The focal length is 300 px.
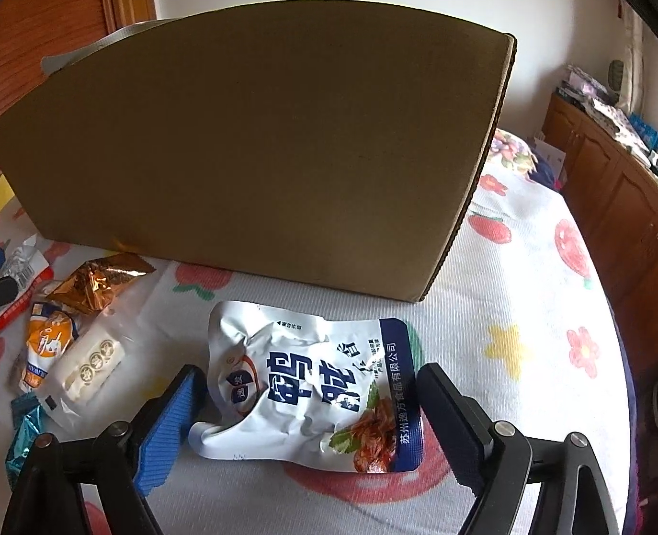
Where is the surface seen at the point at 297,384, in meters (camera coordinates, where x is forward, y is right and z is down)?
(0.089, -0.010, 0.037)

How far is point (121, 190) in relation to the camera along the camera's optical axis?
4.44 inches

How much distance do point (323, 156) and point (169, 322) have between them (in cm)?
10.6

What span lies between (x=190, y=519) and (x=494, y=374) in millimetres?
145

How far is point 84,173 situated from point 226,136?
91 mm

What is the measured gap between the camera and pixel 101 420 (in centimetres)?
9.0

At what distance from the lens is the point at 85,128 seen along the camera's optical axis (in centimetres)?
8.4

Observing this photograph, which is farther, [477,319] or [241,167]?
[477,319]

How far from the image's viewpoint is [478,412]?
0.07 meters

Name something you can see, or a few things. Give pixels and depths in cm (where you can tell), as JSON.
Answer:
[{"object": "teal wrapper", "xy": [25, 430]}, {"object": "copper foil pack", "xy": [96, 282], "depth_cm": 11.8}, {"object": "white wrapped snack", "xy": [87, 368], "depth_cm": 9.3}]

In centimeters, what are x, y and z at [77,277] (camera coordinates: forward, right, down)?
(11.1, -12.8, 0.2)

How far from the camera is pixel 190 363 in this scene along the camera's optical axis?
0.12 metres

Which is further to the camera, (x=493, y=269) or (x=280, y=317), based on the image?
(x=493, y=269)

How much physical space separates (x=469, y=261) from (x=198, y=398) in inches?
6.23

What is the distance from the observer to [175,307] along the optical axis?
135 millimetres

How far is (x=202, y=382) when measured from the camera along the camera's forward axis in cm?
9.9

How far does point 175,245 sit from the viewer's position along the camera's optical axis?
0.463 feet

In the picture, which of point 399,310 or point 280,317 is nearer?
point 280,317
